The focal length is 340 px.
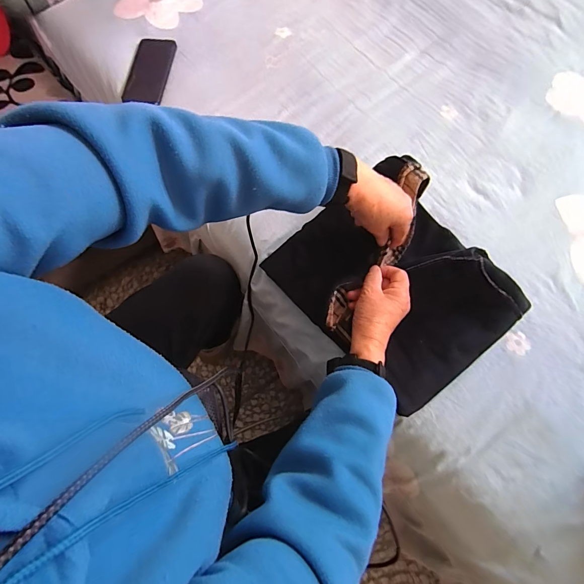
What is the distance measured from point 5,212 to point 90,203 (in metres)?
0.05

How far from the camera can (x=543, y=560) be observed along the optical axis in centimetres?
41.8

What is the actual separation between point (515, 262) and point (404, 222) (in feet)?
0.79

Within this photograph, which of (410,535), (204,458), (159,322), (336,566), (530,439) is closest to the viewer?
(336,566)

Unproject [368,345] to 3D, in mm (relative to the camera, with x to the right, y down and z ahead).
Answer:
(93, 65, 414)

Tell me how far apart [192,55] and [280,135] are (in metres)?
0.56

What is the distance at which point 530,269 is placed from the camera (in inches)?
20.95

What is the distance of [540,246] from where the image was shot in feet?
1.80

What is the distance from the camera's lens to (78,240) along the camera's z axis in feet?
0.86

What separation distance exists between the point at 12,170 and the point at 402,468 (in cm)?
55.6

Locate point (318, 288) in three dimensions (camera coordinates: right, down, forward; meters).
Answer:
(0.041, -0.005, 0.519)

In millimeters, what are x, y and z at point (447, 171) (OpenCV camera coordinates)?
(277, -214, 608)

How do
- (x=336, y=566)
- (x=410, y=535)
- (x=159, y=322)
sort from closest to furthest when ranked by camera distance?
(x=336, y=566) < (x=159, y=322) < (x=410, y=535)

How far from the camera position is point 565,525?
42.0 cm

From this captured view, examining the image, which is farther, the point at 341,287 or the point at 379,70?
the point at 379,70

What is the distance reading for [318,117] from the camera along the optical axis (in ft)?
2.12

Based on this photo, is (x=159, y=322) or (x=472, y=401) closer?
(x=472, y=401)

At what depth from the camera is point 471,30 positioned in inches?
29.74

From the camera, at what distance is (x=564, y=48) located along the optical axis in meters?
0.73

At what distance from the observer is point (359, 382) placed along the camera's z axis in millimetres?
377

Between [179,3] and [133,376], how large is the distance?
0.86 meters

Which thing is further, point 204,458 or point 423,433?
point 423,433

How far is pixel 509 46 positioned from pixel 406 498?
36.16 inches
